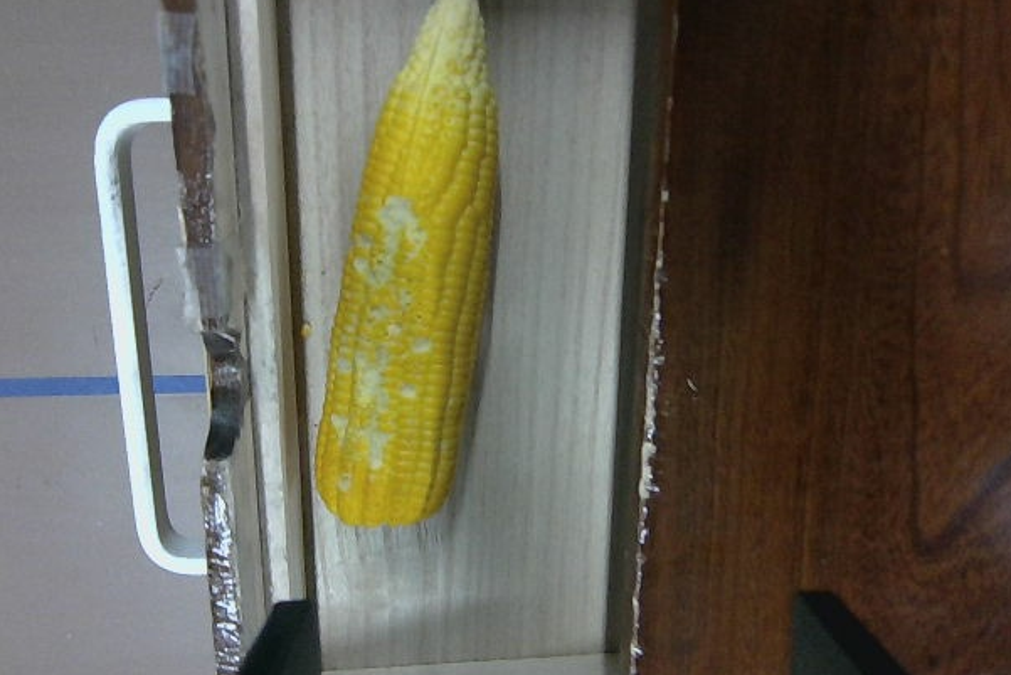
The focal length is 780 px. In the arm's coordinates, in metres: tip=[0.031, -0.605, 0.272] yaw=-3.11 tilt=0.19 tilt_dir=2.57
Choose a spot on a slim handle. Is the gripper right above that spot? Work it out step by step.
Slim handle: at (182, 556)
Going straight down, the gripper lands at: (468, 420)
Offset right in the image ≈ -0.105 m
Offset up in the image ≈ -0.047 m
Image right, in the arm's axes = (cos(yaw), sin(yaw)) = (cos(-3.11), sin(-3.11)) = (-1.000, -0.032)
Image up, in the arm's axes = (-sin(yaw), cos(yaw)) = (0.032, -1.000)
Move = offset right × image right + offset up × image up = -0.105 × (-1.000, -0.032) + (-0.047) × (0.032, -1.000) = (0.103, 0.050) m
New position = tip + move = (0.031, -0.605) + (0.103, 0.050) = (0.134, -0.555) m
Distance to move = √(0.103² + 0.050²) = 0.114 m
Lined up (within 0.02 m)? 0.114 ≥ 0.02, so no
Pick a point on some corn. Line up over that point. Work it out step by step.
Corn: at (418, 266)
Going straight down, the gripper lands at: (468, 420)
Offset right in the image ≈ -0.016 m
Offset up in the image ≈ 0.058 m
Image right, in the arm's axes = (cos(yaw), sin(yaw)) = (cos(-3.11), sin(-3.11)) = (-1.000, -0.032)
Image up, in the arm's axes = (-sin(yaw), cos(yaw)) = (0.032, -1.000)
Move = offset right × image right + offset up × image up = -0.016 × (-1.000, -0.032) + 0.058 × (0.032, -1.000) = (0.018, -0.057) m
New position = tip + move = (0.031, -0.605) + (0.018, -0.057) = (0.049, -0.662) m
Distance to move = √(0.018² + (-0.057)²) = 0.060 m
Lined up before the move (within 0.02 m)? 0.060 ≥ 0.02, so no
